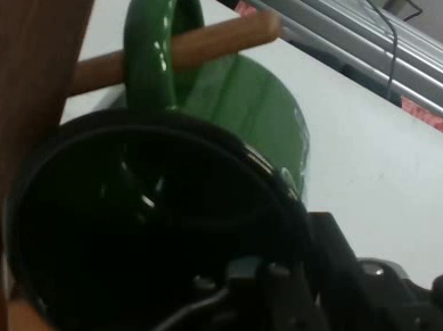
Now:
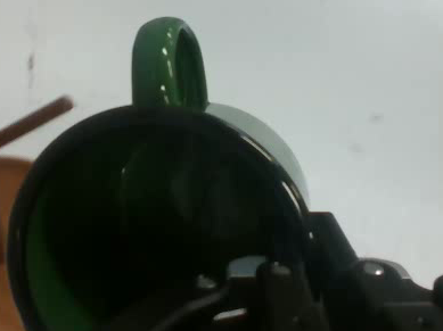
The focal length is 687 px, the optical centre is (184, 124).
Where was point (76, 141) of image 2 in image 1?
moved
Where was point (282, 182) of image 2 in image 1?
moved
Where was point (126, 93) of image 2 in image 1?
hidden
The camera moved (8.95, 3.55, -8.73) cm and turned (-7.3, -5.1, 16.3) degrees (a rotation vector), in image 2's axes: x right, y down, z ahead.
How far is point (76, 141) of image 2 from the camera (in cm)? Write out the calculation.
In image 1: it moved, so can't triangulate
Depth by eye ≈ 18.5 cm
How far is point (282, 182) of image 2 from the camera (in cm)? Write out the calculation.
In image 1: it moved, so can't triangulate
Depth by eye ≈ 17.1 cm
